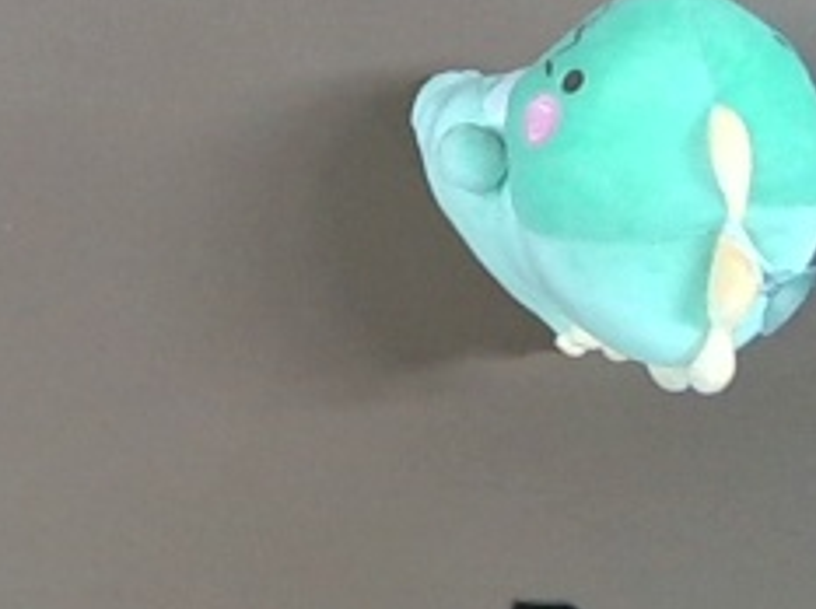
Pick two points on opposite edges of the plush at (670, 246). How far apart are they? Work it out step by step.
Real size: about 12.1 cm
Endpoints: (576, 30), (729, 380)
Size in pixels = sqrt((729 - 576)^2 + (380 - 30)^2) = 382 px
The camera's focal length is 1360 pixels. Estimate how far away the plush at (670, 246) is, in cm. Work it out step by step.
Depth = focal length * real size / size in pixels = 1360 * 12.1 / 382 = 43.1 cm
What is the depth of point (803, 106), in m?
0.42
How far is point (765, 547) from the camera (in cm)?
61.8
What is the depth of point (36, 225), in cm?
58.6
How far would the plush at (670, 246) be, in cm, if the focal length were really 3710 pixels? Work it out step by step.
Depth = focal length * real size / size in pixels = 3710 * 12.1 / 382 = 117.5 cm
